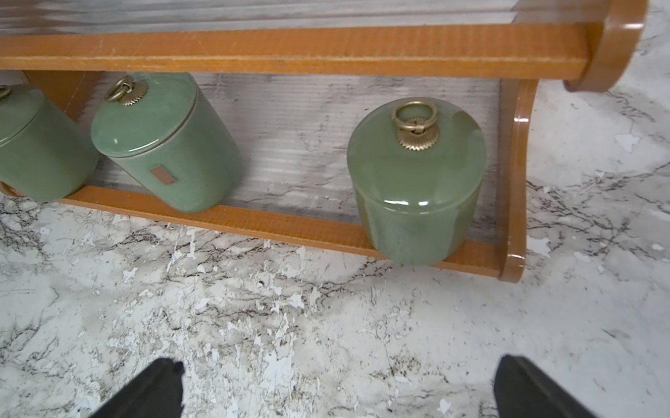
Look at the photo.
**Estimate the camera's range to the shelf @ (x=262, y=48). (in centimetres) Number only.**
15.2

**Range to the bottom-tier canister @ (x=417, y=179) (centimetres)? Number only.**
17.2

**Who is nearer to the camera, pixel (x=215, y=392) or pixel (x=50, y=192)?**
pixel (x=215, y=392)

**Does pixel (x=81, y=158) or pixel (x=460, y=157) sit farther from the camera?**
pixel (x=81, y=158)

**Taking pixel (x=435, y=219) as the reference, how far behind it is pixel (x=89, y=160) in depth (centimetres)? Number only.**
14.6

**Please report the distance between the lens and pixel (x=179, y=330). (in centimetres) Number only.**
28.3

